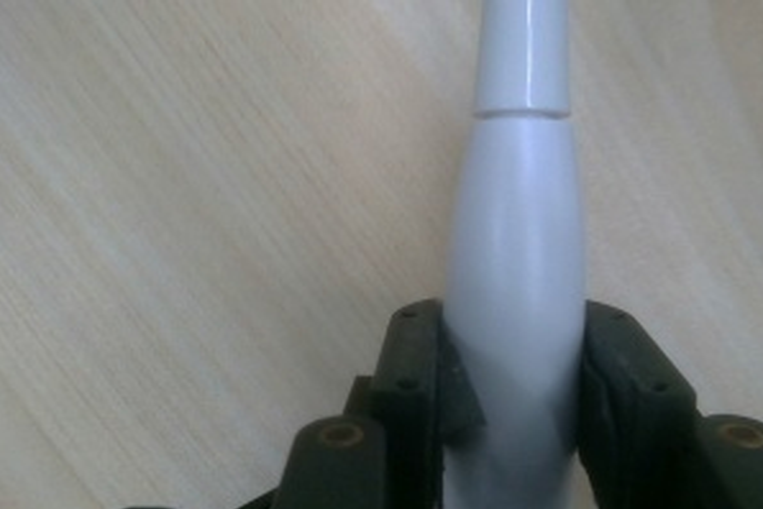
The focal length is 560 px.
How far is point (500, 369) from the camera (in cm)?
8.4
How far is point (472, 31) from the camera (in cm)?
12.1
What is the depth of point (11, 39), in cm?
11.8
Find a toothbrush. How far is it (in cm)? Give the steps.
Location: (515, 254)
Endpoints: (444, 306), (582, 307)
Size in pixels = √((582 - 444)² + (307 - 306)²) = 138 px
Real size ≈ 2.2 cm
Distance = focal length × real size / size in pixels = 560 × 2.2 / 138 = 8.9 cm
